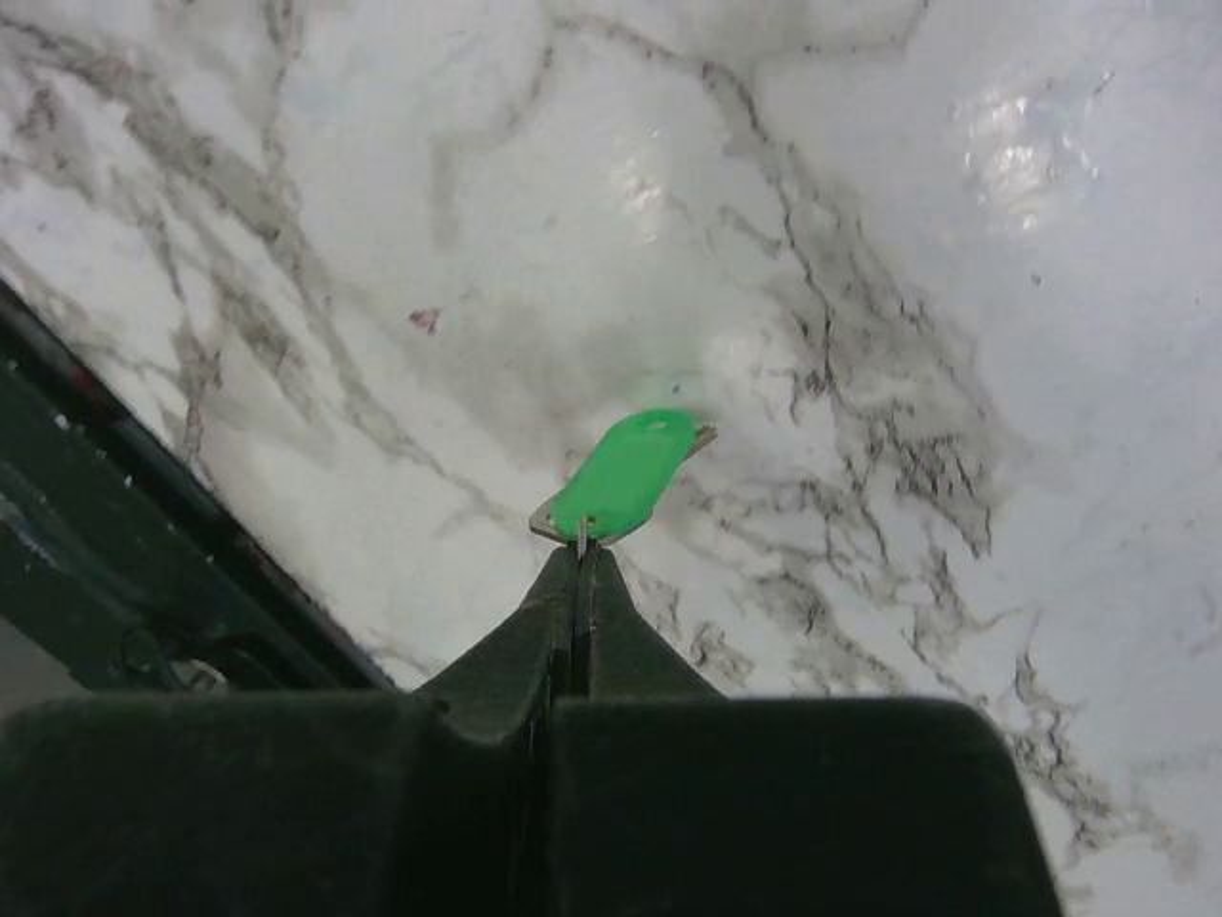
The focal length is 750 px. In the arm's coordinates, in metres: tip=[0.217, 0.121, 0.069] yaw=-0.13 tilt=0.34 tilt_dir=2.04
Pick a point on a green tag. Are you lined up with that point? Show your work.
Green tag: pixel (617, 486)
Where the gripper would land: (630, 426)
Offset right in the image ≈ 0.004 m
Offset up in the image ≈ 0.008 m (measured in the arm's xy plane; from this camera angle, the point appears below the landing spot)
Image right, in the arm's axes = (cos(yaw), sin(yaw)) = (cos(-0.13), sin(-0.13)) = (0.992, -0.130)
Image up, in the arm's axes = (-sin(yaw), cos(yaw)) = (0.130, 0.992)
Move = offset right × image right + offset up × image up = 0.004 × (0.992, -0.130) + 0.008 × (0.130, 0.992) = (0.005, 0.007) m
Goal = tip + move = (0.217, 0.121) + (0.005, 0.007) = (0.222, 0.128) m
Length of the move = √(0.005² + 0.007²) = 0.009 m
Lined up (within 0.02 m)? 0.009 < 0.02, so yes
